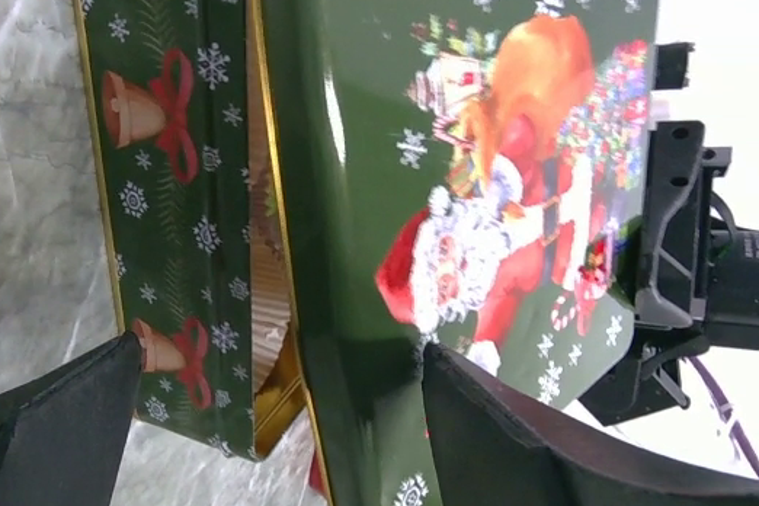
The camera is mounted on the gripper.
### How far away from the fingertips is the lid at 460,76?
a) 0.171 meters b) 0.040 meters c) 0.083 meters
c) 0.083 meters

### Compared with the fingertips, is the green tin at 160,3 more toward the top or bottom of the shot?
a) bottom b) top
b) top

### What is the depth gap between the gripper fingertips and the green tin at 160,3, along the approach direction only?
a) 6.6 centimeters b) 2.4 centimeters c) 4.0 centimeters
a) 6.6 centimeters

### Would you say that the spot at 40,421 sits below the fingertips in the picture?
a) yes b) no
a) yes

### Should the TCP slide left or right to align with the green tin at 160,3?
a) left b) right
a) left

